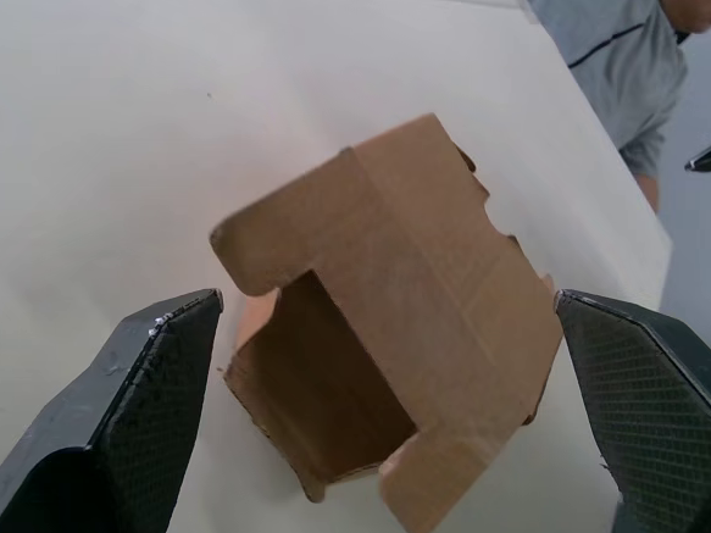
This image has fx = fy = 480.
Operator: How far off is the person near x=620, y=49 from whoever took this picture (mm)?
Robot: 906
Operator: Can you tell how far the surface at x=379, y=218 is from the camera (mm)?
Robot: 136
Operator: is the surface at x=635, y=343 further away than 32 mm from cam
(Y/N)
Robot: Y.
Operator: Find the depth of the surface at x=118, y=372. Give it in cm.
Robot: 6.3
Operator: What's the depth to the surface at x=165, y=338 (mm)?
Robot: 71
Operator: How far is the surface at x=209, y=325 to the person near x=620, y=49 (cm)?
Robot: 105.9
